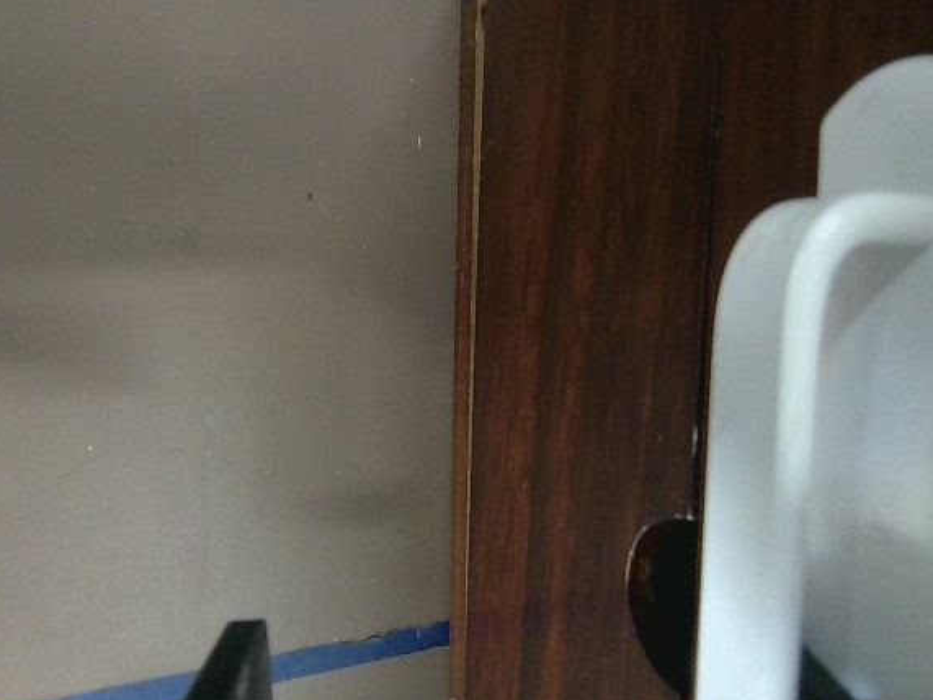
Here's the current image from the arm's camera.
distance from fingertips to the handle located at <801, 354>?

9.1cm

